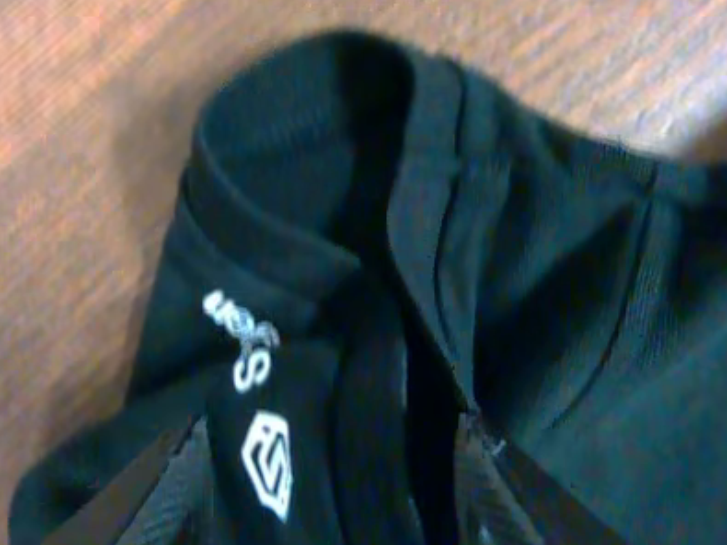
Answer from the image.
* **the white neck label at 265,459 distance along gripper axis:** 1 in
* **the collar at 300,175 camera depth:** 6 in
* **L/R of the white neck label at 265,459 w.r.t. gripper:** Left
